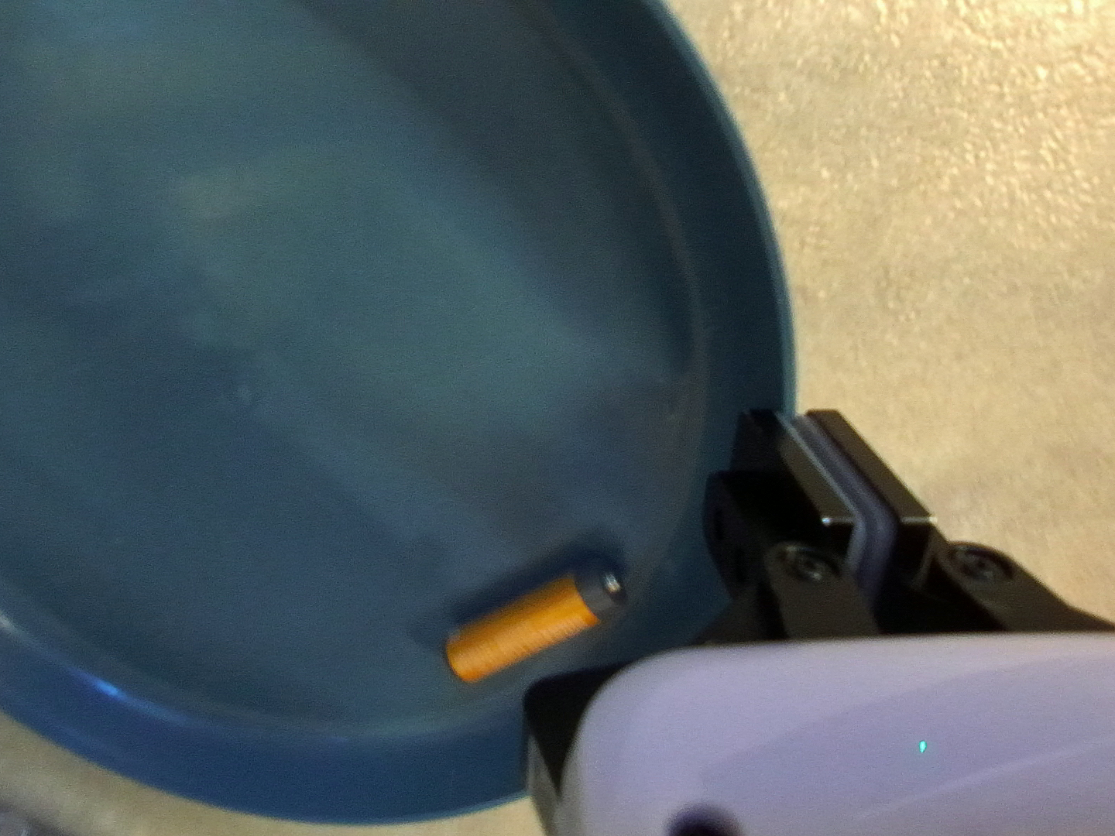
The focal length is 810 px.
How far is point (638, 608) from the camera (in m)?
0.223
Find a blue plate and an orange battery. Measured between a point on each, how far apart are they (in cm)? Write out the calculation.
Blue plate: pixel (260, 320), depth ~ 20.7 cm
Orange battery: pixel (564, 604), depth ~ 22.1 cm
Difference across the image ~ 10.9 cm
Depth difference = 22.1 - 20.7 = 1.4 cm
Straight-line distance = sqrt(difference across the image**2 + depth difference**2) = sqrt(10.9**2 + 1.4**2) = 11.0 cm
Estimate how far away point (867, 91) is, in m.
0.174
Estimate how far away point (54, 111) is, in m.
0.189
